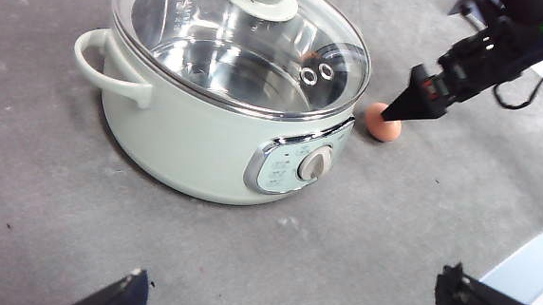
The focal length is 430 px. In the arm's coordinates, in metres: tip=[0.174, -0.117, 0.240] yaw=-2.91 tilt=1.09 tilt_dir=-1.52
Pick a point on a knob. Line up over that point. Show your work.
Knob: at (316, 163)
Where the gripper would land: below the image
Offset right in the image ≈ 0.071 m
Offset up in the image ≈ 0.212 m
Image right, in the arm's axes = (cos(yaw), sin(yaw)) = (cos(-2.91), sin(-2.91)) = (-0.973, -0.230)
Image up, in the arm's axes = (-sin(yaw), cos(yaw)) = (0.230, -0.973)
Move = offset right × image right + offset up × image up = 0.071 × (-0.973, -0.230) + 0.212 × (0.230, -0.973) = (-0.020, -0.223) m
Goal = tip + move = (0.174, -0.117) + (-0.020, -0.223) = (0.154, -0.340) m
Length of the move = √((-0.020)² + (-0.223)²) = 0.224 m
Already lined up (within 0.02 m)? 0.224 ≥ 0.02, so no
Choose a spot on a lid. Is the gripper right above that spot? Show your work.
Lid: at (199, 26)
Where the gripper would land: below the image
Offset right in the image ≈ -0.058 m
Offset up in the image ≈ 0.370 m
Image right, in the arm's axes = (cos(yaw), sin(yaw)) = (cos(-2.91), sin(-2.91)) = (-0.973, -0.230)
Image up, in the arm's axes = (-sin(yaw), cos(yaw)) = (0.230, -0.973)
Move = offset right × image right + offset up × image up = -0.058 × (-0.973, -0.230) + 0.370 × (0.230, -0.973) = (0.142, -0.347) m
Goal = tip + move = (0.174, -0.117) + (0.142, -0.347) = (0.316, -0.464) m
Length of the move = √(0.142² + (-0.347)²) = 0.375 m
Lined up (within 0.02 m)? 0.375 ≥ 0.02, so no
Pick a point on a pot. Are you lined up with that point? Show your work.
Pot: at (218, 114)
Where the gripper would land: below the image
Offset right in the image ≈ -0.026 m
Offset up in the image ≈ 0.195 m
Image right, in the arm's axes = (cos(yaw), sin(yaw)) = (cos(-2.91), sin(-2.91)) = (-0.973, -0.230)
Image up, in the arm's axes = (-sin(yaw), cos(yaw)) = (0.230, -0.973)
Move = offset right × image right + offset up × image up = -0.026 × (-0.973, -0.230) + 0.195 × (0.230, -0.973) = (0.070, -0.184) m
Goal = tip + move = (0.174, -0.117) + (0.070, -0.184) = (0.244, -0.301) m
Length of the move = √(0.070² + (-0.184)²) = 0.197 m
Lined up (within 0.02 m)? 0.197 ≥ 0.02, so no
